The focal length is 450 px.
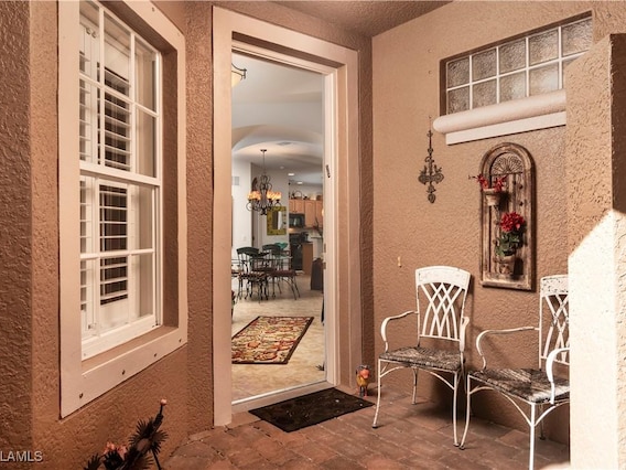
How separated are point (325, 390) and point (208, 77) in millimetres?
2424

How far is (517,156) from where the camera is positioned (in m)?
2.81

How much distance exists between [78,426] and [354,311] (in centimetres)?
225

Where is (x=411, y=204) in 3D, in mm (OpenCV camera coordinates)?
(758, -233, 3430)

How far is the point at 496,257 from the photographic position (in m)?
2.92

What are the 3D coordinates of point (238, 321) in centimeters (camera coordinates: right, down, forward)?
(-105, 122, 635)

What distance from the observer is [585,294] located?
4.71 feet

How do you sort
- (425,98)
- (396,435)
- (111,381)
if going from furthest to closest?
(425,98) → (396,435) → (111,381)

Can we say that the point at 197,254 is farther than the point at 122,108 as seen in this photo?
Yes

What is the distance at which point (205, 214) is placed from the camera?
9.26 ft

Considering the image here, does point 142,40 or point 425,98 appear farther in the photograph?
point 425,98

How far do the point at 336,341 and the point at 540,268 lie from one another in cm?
160

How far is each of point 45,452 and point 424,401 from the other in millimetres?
2544

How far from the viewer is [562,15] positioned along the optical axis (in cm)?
262

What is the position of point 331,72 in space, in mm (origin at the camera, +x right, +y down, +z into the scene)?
(147, -1304, 3594)

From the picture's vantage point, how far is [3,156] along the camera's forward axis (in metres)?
1.41

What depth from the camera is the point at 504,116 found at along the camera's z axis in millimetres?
2810

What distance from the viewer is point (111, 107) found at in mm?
2147

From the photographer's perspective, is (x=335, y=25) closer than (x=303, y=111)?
Yes

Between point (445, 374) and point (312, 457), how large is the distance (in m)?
1.23

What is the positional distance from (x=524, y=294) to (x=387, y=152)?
149 cm

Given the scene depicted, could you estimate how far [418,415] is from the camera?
306 centimetres

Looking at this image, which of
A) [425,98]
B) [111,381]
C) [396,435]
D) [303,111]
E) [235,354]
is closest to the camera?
[111,381]
